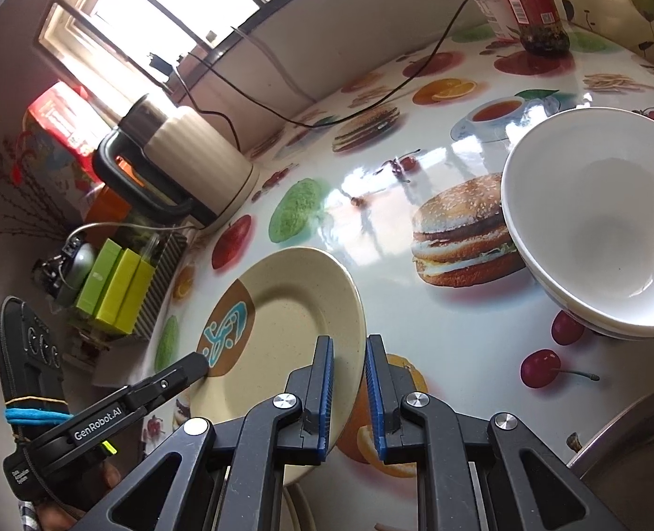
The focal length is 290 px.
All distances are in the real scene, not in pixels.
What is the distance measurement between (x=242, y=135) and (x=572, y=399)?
65.1cm

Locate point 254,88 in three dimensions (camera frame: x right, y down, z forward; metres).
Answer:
(-0.147, -0.345, 0.478)

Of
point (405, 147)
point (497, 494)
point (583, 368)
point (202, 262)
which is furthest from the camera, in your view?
point (202, 262)

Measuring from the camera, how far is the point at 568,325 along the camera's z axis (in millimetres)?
102

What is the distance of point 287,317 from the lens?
161mm

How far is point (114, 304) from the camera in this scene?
16.39 inches

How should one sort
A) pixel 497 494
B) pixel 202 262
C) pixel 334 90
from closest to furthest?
pixel 497 494, pixel 202 262, pixel 334 90

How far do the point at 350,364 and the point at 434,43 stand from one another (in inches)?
20.61

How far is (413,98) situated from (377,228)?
0.20 m

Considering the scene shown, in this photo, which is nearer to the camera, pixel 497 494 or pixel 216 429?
pixel 497 494

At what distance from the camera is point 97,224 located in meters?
0.45

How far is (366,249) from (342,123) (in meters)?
0.24

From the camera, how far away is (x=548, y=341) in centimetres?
10.6

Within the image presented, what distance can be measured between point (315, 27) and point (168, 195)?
14.72 inches

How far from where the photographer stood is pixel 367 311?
0.605 feet

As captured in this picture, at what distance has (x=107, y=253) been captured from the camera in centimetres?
43.7

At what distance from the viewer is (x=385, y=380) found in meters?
0.08

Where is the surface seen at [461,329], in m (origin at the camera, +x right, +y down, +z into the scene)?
(0.071, 0.034, 0.140)

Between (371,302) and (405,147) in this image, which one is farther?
(405,147)

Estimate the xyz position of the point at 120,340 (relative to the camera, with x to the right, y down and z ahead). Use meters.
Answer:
(-0.444, 0.157, 0.488)

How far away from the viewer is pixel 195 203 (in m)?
0.39

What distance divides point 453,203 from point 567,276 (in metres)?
0.10

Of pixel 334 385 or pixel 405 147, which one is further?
pixel 405 147
